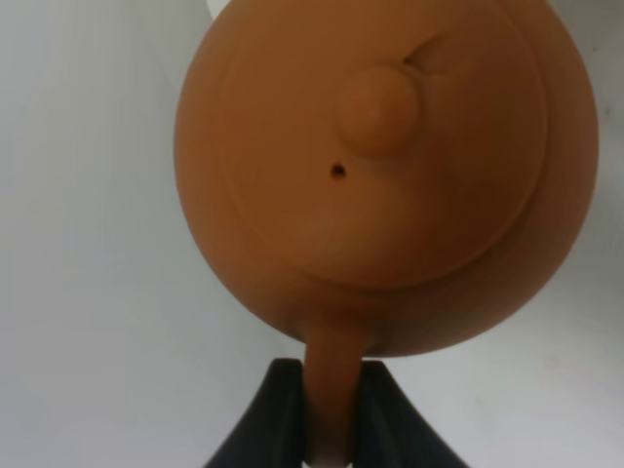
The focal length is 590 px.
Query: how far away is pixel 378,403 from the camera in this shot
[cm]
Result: 8.7 cm
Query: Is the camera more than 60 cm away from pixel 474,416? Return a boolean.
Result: false
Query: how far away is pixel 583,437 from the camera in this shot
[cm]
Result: 20.7 cm
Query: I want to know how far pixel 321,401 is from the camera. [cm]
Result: 9.7 cm
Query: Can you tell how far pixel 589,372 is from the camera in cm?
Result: 19.6 cm
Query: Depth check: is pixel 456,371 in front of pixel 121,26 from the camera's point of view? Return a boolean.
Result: true
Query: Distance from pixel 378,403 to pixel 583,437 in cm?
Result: 15.4 cm
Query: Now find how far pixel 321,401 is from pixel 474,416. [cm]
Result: 16.7 cm
